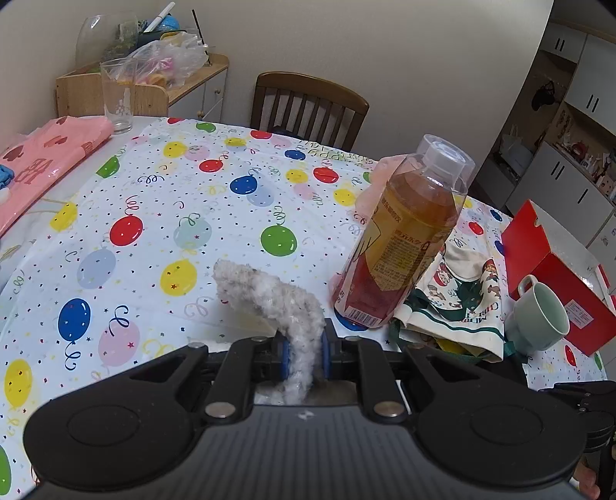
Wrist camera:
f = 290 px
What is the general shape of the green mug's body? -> Roughly cylindrical
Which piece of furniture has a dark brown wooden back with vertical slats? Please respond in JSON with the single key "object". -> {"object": "chair"}
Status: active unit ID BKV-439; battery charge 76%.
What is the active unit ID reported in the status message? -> BKV-439
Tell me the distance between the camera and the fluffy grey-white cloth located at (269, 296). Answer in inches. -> 5.0 in
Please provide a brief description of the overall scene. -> The photograph shows an indoor room with a table draped in a white cloth printed with colourful balloons, on which several household items are placed. A dark gripper extends across the lower part of the view, with a fluffy grey-white item at its centre. A wooden chair stands behind the table, and white cabinets are visible in the background.
